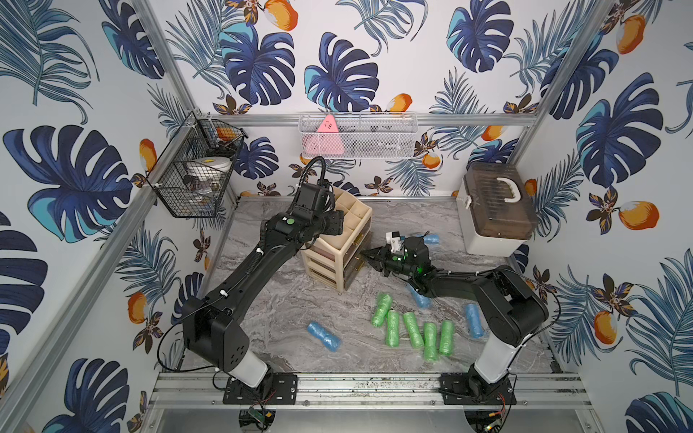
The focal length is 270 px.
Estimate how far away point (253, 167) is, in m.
1.160
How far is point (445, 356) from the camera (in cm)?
81.6
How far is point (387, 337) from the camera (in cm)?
83.7
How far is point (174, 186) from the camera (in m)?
0.790
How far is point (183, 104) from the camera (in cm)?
89.0
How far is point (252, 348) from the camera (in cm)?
83.4
